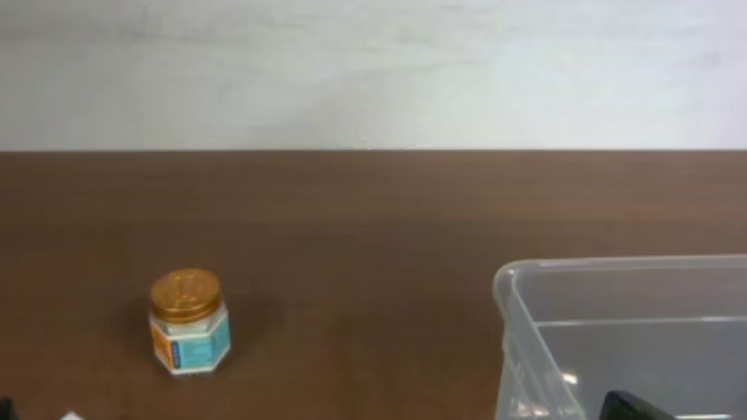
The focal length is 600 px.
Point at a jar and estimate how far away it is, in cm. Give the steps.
Location: (189, 309)
Edges: (189, 269), (189, 373)
Apparent span = 373 − 269 = 104 px
Actual span ≈ 5.9 cm
Distance from the camera = focal length × actual span / apparent span = 600 × 5.9 / 104 = 34.0 cm
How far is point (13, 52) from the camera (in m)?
0.581
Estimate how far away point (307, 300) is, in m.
0.407
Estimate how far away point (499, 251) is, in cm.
46.1
